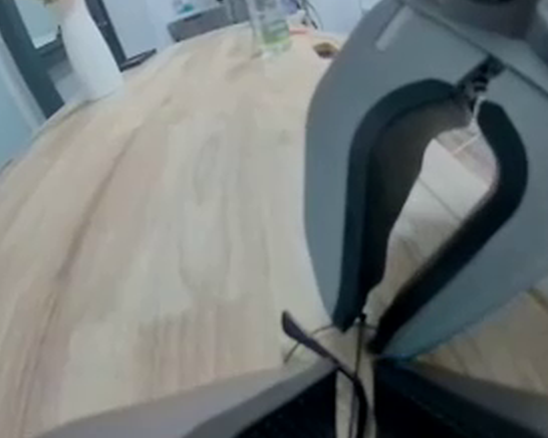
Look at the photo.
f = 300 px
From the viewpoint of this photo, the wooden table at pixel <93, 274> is 24.3 cm away.
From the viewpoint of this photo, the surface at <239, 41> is 74.8 cm away.
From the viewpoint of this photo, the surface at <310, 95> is 35.5 cm away.
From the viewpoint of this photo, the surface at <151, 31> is 178.4 cm away.
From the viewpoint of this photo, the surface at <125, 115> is 54.9 cm away.
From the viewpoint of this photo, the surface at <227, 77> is 50.7 cm away.
